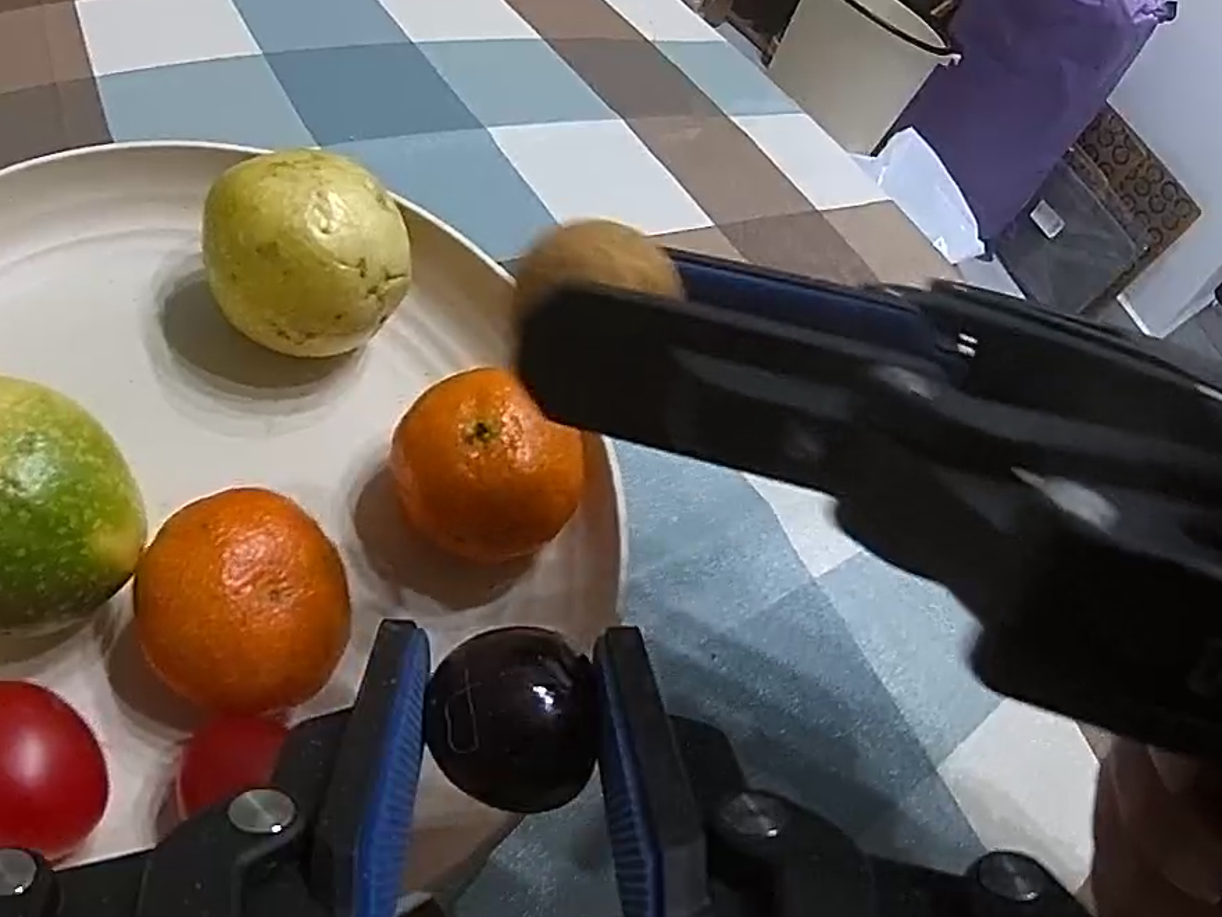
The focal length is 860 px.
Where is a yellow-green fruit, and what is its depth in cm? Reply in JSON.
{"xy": [306, 245], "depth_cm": 17.7}
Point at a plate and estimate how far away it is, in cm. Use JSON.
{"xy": [59, 270], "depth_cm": 19.8}
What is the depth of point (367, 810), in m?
0.08
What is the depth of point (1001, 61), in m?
1.08
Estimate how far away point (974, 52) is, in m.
1.12
